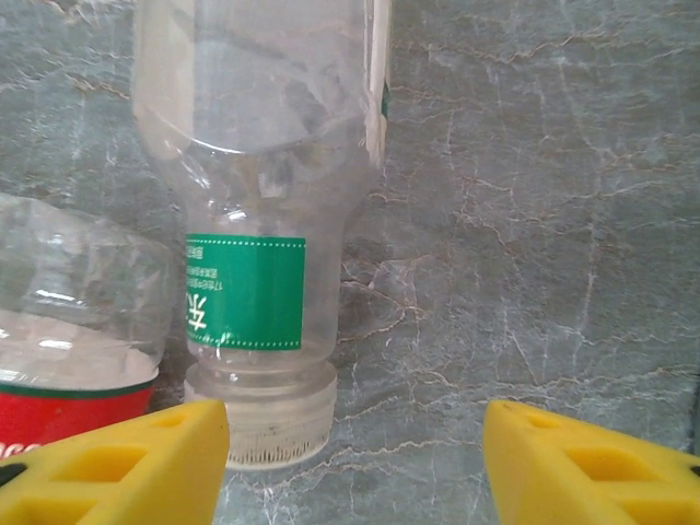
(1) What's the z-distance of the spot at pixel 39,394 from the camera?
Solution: 95 millimetres
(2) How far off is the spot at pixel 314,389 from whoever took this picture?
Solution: 108 millimetres
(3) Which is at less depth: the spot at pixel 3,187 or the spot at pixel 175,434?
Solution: the spot at pixel 175,434
